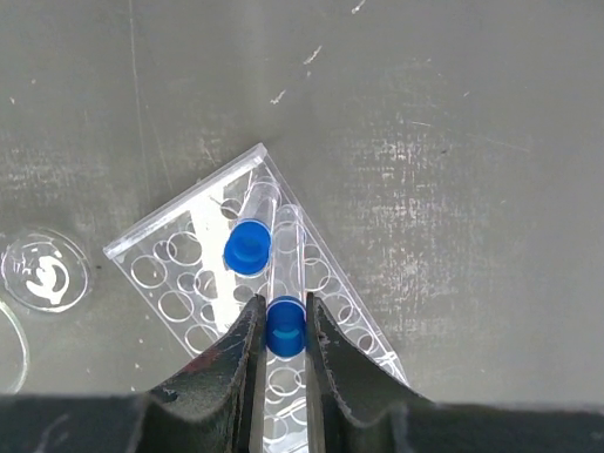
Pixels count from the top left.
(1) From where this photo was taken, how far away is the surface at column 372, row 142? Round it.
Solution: 8 inches
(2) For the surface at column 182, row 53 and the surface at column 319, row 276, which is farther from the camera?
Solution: the surface at column 319, row 276
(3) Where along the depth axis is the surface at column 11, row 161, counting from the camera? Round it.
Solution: 8 inches
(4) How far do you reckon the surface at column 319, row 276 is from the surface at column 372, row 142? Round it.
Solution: 3 inches
